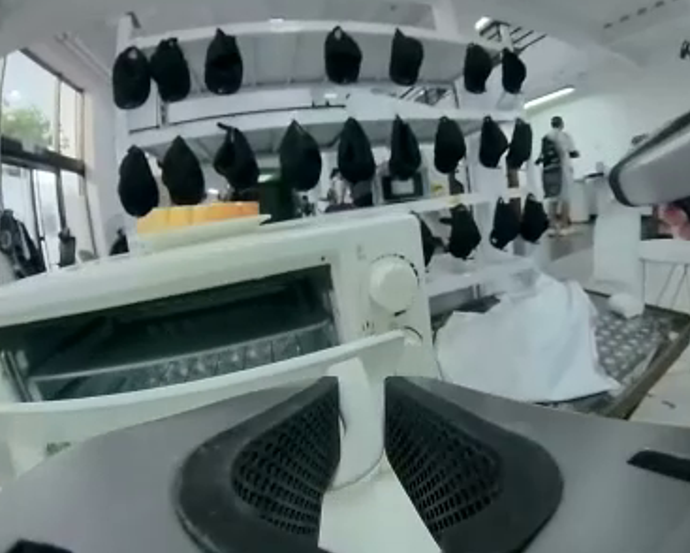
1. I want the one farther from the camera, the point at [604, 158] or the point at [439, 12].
point at [604, 158]
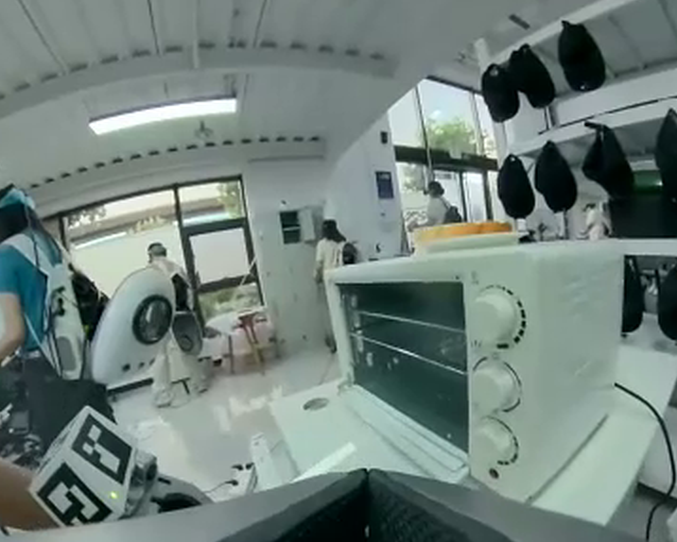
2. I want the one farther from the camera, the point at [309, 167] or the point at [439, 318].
point at [309, 167]
